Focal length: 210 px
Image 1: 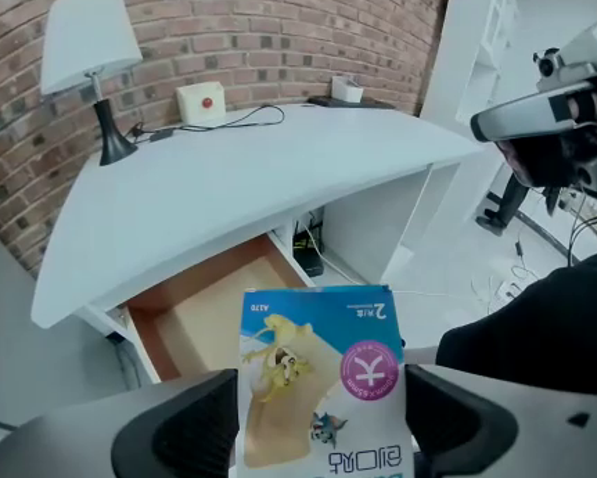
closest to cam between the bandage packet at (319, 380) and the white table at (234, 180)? bandage packet
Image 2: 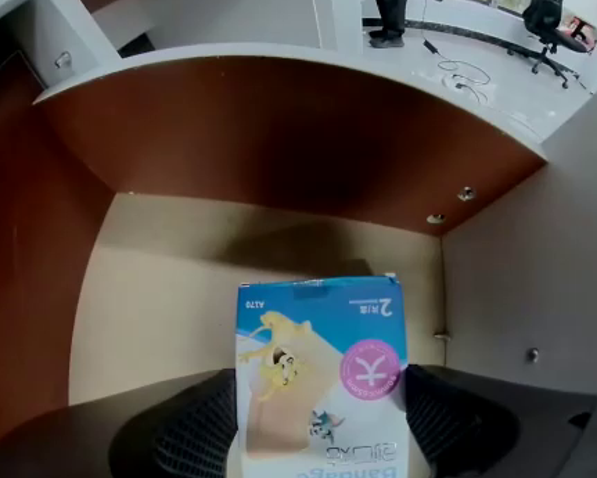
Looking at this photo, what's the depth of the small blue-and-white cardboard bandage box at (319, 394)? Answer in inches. 2.6
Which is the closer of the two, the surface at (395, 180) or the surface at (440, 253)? surface at (395, 180)
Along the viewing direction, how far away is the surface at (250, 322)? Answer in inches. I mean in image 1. 3.7
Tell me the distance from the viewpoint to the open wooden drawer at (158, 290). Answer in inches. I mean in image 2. 5.3
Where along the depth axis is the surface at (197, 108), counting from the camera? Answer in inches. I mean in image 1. 20.7
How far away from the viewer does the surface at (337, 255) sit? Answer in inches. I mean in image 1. 46.8
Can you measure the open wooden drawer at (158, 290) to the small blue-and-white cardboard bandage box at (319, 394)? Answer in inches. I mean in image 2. 5.1
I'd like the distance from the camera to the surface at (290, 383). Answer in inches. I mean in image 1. 3.0
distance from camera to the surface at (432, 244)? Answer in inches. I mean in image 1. 49.2
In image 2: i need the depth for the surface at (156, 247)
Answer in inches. 5.6
